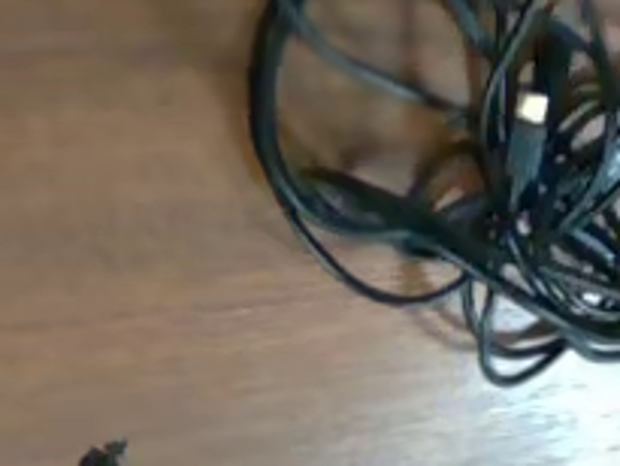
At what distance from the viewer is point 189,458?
28.1cm

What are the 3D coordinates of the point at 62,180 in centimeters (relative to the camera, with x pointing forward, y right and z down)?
(25.0, -5.8, -1.3)

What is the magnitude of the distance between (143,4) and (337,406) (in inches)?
4.90

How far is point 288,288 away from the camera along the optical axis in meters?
0.275

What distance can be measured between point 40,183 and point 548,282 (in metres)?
0.139

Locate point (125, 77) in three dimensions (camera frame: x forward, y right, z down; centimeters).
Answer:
(24.7, -4.3, -3.8)

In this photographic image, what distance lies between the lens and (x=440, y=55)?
0.880 feet

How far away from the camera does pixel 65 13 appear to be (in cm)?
23.9

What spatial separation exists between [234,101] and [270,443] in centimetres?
9.8

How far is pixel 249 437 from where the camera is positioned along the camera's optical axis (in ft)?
0.935

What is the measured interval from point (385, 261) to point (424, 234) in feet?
0.051

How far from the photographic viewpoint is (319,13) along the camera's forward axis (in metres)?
0.256

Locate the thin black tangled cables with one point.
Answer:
[564,207]

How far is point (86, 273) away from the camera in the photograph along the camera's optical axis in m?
0.258

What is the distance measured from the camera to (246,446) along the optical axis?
0.936 feet
